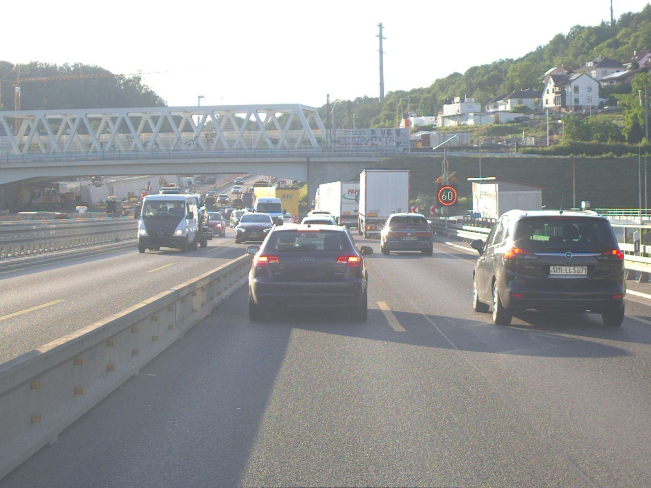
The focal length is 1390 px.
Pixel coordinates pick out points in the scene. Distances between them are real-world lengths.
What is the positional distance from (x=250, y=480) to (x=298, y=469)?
1.62 ft

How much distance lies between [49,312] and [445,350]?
8238 millimetres

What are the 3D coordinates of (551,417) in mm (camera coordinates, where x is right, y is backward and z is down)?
(1724, -10638, 1317)

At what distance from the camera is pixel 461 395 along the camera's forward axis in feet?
39.8

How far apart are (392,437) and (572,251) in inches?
364

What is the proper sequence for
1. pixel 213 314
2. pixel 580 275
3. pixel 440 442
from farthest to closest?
pixel 213 314 > pixel 580 275 > pixel 440 442

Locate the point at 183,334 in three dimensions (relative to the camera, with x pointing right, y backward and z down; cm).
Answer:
(-166, -1634, 105)

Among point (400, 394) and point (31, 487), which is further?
point (400, 394)

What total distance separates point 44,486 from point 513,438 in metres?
3.41

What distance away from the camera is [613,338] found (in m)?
17.7

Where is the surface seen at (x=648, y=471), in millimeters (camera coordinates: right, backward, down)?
(1941, -8361, 1361)

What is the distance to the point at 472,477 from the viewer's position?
8.24 meters

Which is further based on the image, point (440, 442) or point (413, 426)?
point (413, 426)

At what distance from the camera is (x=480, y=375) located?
1344 cm

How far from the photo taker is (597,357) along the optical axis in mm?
15319

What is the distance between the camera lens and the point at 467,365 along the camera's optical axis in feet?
47.0

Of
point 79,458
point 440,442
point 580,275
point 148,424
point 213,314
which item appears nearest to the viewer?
point 79,458

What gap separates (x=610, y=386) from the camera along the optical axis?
12650 mm

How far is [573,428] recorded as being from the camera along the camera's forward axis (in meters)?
10.1

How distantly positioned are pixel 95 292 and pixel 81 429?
1748 cm

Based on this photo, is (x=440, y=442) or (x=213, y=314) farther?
(x=213, y=314)

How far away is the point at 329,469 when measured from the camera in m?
8.40

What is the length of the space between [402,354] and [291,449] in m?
6.43
